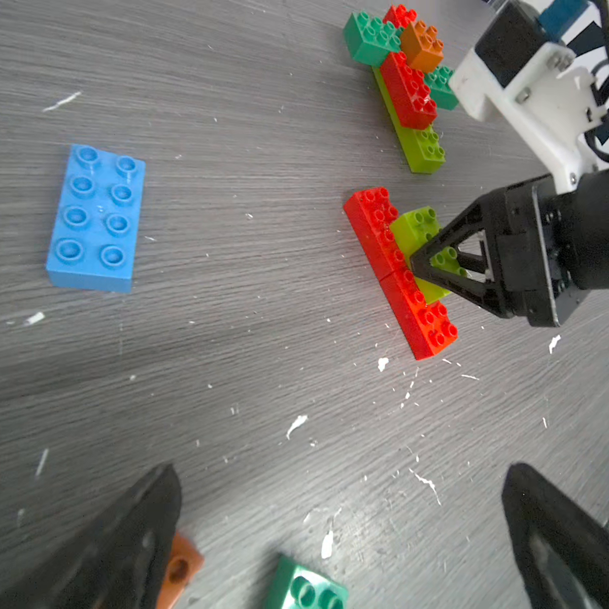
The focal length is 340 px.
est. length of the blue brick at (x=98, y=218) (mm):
67
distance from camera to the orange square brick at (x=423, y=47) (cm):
31
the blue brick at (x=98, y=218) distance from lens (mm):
163
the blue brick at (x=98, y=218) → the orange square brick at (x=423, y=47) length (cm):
30
